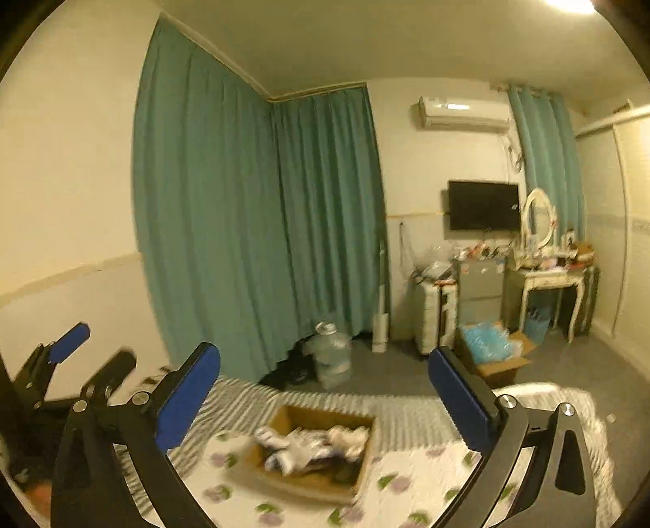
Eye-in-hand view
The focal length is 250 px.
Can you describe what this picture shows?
Your gripper's blue-padded jaws reach over a bed with a tray of crumpled cloth on it, in a room with teal curtains, a wall-mounted TV, an air conditioner and a white dressing table.
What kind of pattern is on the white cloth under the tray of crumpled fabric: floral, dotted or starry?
Floral
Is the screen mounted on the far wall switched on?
No, it's dark.
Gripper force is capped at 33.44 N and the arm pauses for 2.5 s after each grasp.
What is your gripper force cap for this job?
My gripper force is capped at 33.44 N.
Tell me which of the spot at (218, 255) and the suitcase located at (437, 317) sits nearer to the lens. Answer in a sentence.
I'd say the spot at (218, 255).
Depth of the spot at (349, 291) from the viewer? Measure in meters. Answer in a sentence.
That's 2.29 meters.
